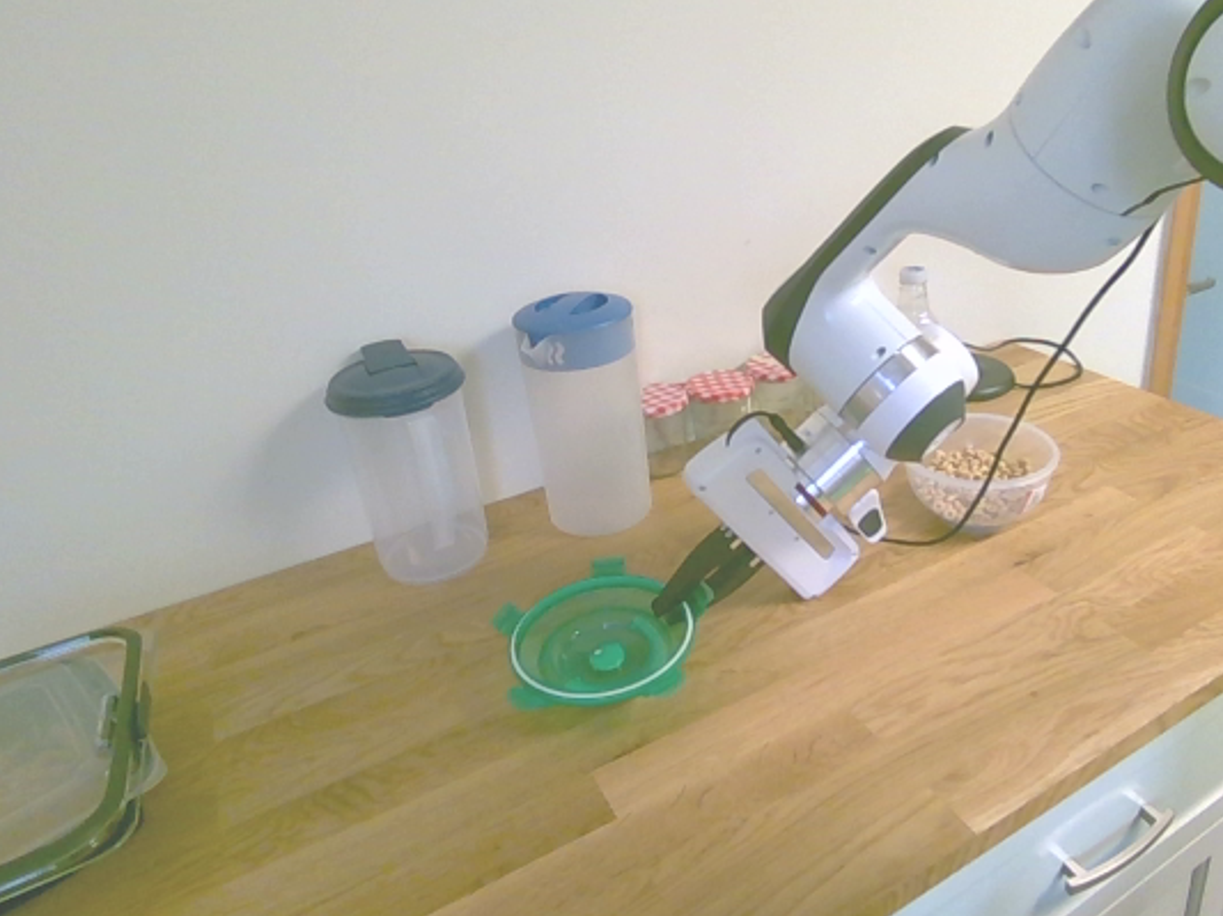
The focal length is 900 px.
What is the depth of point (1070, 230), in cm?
51.6
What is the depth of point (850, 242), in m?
0.655
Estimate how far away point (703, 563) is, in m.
0.803
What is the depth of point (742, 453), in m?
0.750
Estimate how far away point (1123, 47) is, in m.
0.457
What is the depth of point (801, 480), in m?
0.789
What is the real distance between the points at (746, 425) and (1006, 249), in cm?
28.3
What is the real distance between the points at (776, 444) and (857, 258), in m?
0.192
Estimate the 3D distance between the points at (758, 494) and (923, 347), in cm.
18.9
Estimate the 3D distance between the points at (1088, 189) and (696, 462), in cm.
38.9
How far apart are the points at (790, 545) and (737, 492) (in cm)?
8.6
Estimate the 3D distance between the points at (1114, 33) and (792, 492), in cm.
44.6
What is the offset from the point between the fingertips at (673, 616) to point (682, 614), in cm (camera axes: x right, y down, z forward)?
0.8, -0.2, -0.1
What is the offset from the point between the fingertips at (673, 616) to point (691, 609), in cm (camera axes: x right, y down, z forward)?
1.7, -0.7, -0.4
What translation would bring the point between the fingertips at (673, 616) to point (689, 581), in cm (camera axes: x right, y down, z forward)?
1.5, -3.3, -0.9
